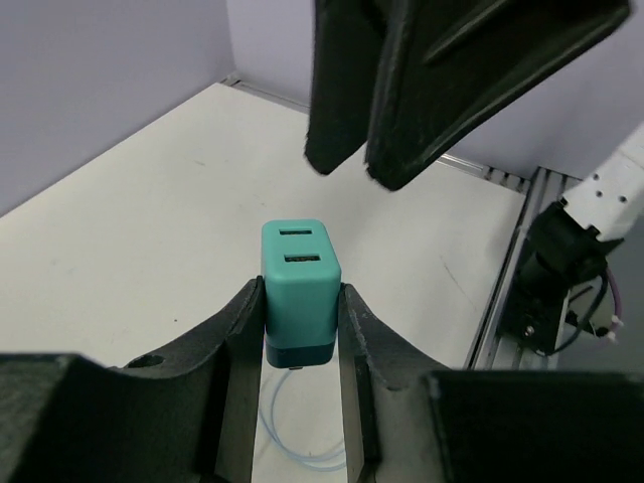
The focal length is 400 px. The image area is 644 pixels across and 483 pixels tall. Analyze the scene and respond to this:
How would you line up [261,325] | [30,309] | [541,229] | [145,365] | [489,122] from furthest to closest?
[489,122] → [30,309] → [541,229] → [261,325] → [145,365]

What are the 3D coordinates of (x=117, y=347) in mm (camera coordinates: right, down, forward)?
(-249, 127, 479)

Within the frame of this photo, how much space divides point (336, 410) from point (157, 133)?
2.625 feet

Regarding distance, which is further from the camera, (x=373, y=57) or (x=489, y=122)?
(x=489, y=122)

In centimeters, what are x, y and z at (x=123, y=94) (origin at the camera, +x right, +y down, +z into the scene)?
(-35.5, -27.0, 70.2)

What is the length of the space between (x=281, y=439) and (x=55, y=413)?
1.434 ft

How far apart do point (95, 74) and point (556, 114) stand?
2.530 feet

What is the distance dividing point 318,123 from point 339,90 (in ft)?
0.05

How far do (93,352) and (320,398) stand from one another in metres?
0.28

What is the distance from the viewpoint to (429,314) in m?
0.53

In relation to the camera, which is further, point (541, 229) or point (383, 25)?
point (541, 229)

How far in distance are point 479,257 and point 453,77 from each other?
527 mm

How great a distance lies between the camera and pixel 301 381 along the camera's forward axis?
462 mm

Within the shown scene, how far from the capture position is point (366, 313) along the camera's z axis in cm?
11.0

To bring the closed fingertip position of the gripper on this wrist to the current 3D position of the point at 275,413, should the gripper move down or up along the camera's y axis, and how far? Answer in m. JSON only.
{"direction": "down", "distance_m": 0.171}

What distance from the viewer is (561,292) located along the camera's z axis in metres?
0.50

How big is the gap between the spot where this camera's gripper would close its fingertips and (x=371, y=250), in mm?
452

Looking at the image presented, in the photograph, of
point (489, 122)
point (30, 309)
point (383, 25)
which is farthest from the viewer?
point (489, 122)

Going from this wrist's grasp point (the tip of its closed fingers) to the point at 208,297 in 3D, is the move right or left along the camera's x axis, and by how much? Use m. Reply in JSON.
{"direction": "left", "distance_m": 0.145}

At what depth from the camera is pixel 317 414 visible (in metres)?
0.44

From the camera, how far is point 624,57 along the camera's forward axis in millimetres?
561

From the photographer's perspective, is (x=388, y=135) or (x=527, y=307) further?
(x=527, y=307)

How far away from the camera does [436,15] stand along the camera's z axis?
10.5 cm

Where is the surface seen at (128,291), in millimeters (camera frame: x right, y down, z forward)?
(-261, 64, 531)

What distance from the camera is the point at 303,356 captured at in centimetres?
14.3

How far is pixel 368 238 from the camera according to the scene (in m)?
0.61

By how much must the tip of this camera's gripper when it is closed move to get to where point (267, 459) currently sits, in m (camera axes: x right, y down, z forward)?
(-0.050, 0.206, 0.257)
